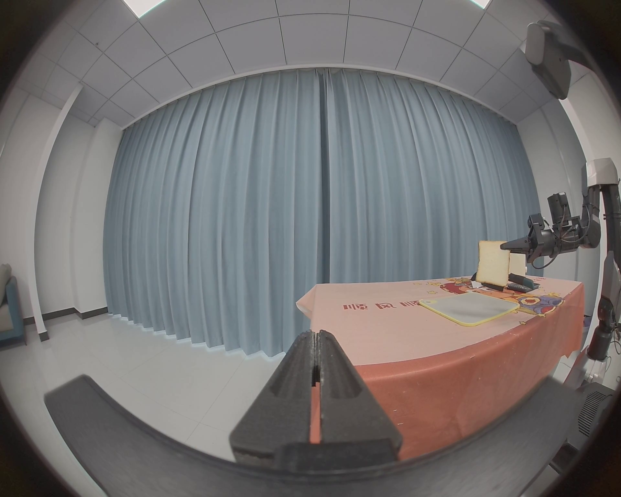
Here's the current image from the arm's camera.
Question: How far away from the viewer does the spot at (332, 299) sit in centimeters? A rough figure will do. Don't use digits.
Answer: fifty-two centimetres

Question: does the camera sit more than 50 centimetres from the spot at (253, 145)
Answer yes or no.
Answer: yes

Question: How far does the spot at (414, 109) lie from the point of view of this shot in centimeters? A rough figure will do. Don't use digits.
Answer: one hundred twenty-three centimetres

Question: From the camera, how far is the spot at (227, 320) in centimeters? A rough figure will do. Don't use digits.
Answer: one hundred twenty-seven centimetres

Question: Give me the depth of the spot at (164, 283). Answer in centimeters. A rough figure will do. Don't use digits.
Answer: one hundred twenty-nine centimetres

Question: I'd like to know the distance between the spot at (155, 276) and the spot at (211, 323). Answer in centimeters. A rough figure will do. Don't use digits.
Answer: seventy-seven centimetres

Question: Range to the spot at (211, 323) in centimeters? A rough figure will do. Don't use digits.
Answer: one hundred twenty-eight centimetres

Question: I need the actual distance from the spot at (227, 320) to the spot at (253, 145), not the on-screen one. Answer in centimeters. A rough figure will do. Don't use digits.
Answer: one hundred fifty centimetres

